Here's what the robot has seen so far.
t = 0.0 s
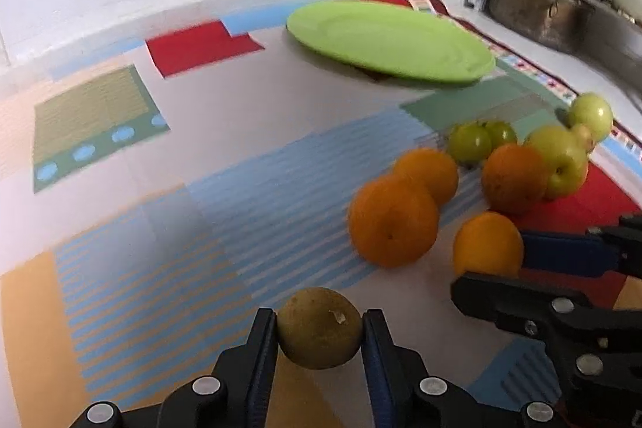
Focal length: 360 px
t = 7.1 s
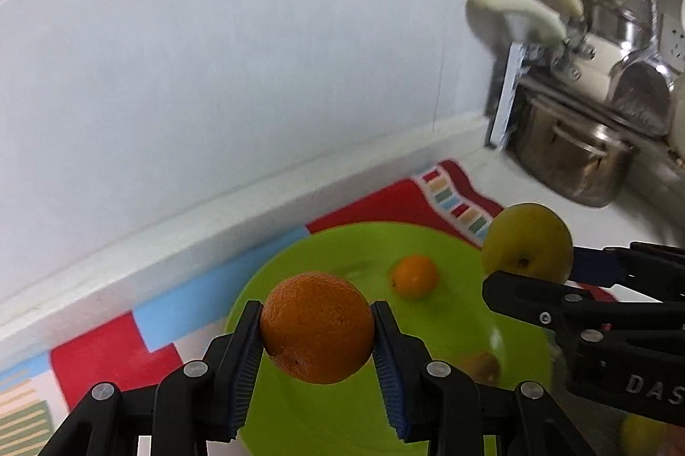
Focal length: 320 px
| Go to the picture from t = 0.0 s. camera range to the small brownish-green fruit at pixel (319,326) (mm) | 104 |
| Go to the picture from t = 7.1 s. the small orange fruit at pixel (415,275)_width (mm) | 37 |
